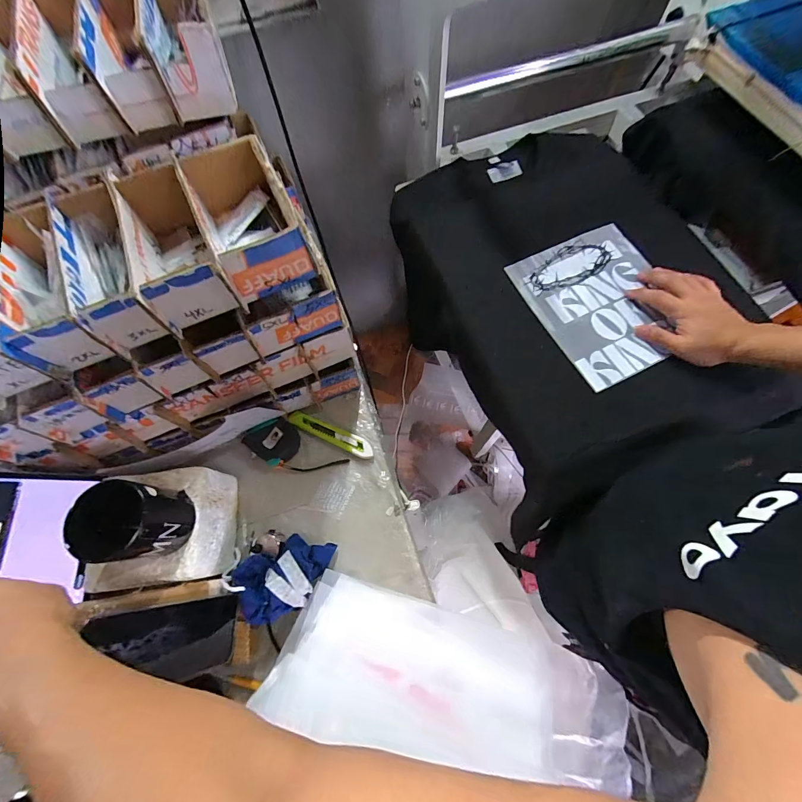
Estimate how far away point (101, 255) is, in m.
0.35
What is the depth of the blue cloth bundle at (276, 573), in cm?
50.0
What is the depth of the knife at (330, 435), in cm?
60.4
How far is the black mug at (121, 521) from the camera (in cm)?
41.3
